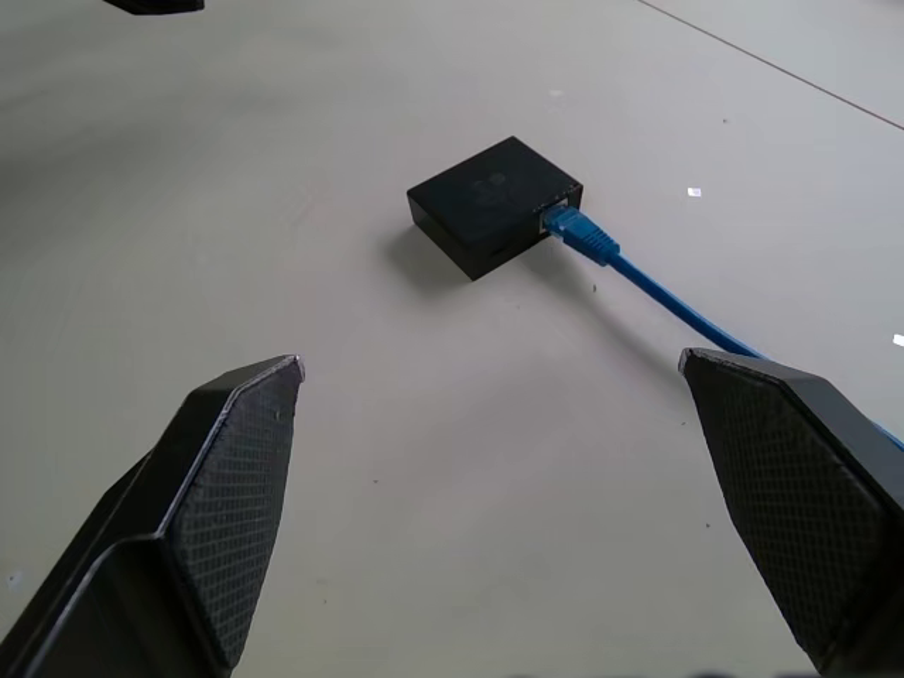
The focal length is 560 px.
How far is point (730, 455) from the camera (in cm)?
8.6
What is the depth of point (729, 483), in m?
0.087
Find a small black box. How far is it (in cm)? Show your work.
Location: (482, 208)
Opposite edges: (434, 240), (555, 167)
Size in pixels = √((555 - 434)² + (240 - 167)²) = 141 px
Physical size ≈ 5.7 cm
Distance from the camera = focal length · physical size / size in pixels = 560 · 5.7 / 141 = 22.6 cm
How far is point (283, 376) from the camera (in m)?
0.092
